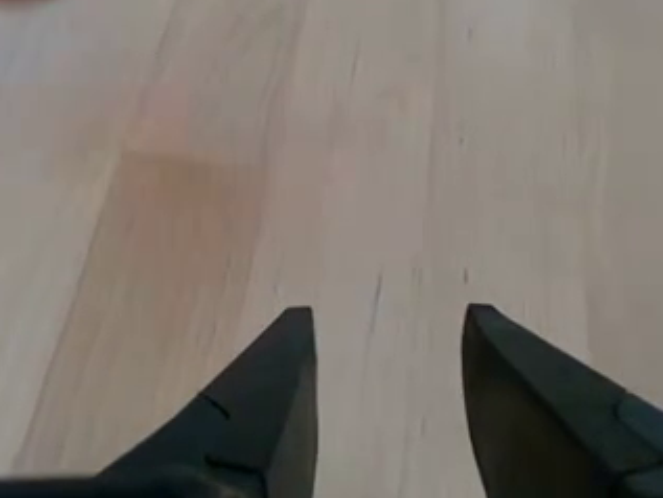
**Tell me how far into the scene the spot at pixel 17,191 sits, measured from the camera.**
~7.9 inches

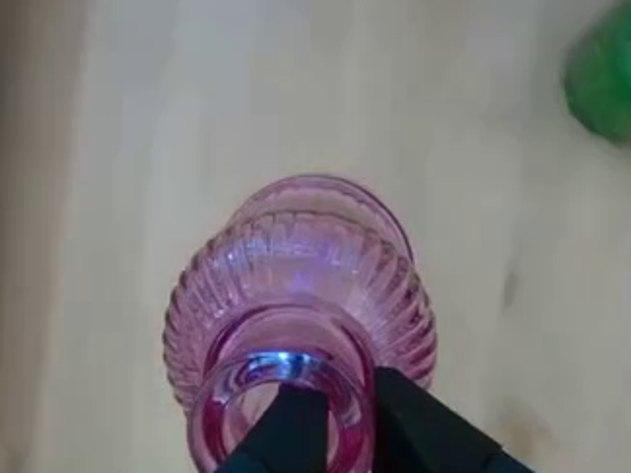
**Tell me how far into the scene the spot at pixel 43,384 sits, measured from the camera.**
~13.1 inches

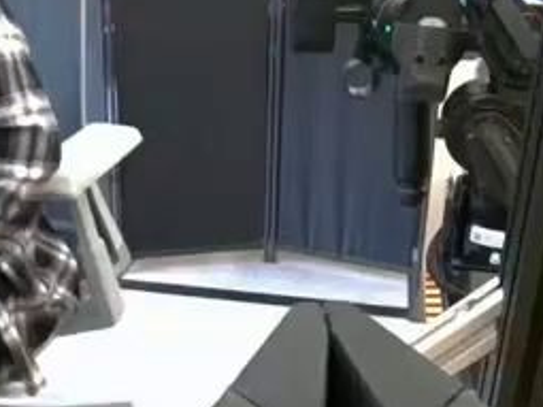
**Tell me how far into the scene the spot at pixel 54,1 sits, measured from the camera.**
~33.4 inches

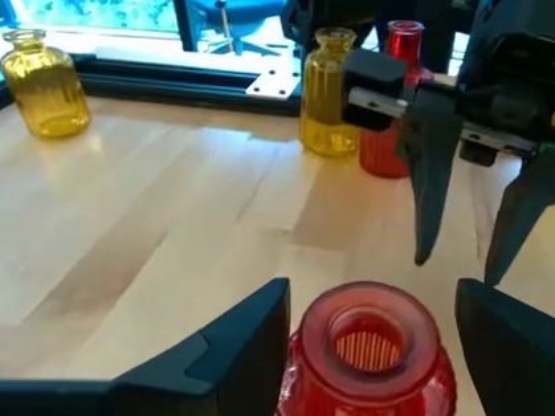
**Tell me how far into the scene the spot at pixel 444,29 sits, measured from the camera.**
~28.3 inches

